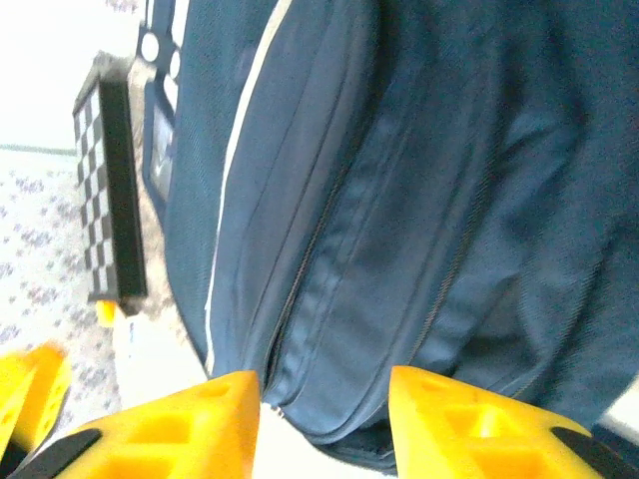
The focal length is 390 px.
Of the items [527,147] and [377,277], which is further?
[377,277]

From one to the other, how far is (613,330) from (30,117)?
2.962ft

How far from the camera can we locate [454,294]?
0.149 m

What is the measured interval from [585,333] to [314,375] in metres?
0.112

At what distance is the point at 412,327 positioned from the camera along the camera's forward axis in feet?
0.502

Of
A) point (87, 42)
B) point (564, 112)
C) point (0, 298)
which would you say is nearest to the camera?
point (564, 112)

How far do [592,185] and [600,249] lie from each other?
0.021 m

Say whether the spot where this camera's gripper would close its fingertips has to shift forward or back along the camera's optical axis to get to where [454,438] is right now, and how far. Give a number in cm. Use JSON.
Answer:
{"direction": "back", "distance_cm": 3.3}

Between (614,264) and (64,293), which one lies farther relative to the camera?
(64,293)

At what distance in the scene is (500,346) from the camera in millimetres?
148

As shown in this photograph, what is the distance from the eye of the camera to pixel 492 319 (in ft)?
0.486

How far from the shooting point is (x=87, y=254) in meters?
0.697

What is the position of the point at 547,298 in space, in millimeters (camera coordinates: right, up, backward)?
(80, -21, -136)

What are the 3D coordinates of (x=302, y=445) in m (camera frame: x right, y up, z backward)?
(-0.018, -0.191, -0.360)

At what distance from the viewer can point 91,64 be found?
0.634m

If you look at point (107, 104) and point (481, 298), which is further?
point (107, 104)

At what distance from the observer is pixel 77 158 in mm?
716

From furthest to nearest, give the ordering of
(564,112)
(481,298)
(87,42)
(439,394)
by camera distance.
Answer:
(87,42) → (481,298) → (564,112) → (439,394)

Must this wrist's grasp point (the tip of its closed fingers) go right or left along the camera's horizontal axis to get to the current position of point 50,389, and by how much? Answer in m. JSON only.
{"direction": "left", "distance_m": 0.174}

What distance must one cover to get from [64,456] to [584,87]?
161mm

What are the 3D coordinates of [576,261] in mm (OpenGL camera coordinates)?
(86, -7, -129)

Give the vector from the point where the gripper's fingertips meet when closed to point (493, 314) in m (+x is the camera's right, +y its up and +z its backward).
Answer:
(0.065, 0.007, -0.054)

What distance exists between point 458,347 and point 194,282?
168 millimetres

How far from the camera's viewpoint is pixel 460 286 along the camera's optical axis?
147 millimetres

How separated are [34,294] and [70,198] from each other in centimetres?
21.3

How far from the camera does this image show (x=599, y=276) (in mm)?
128

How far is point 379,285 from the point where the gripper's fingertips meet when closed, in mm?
67
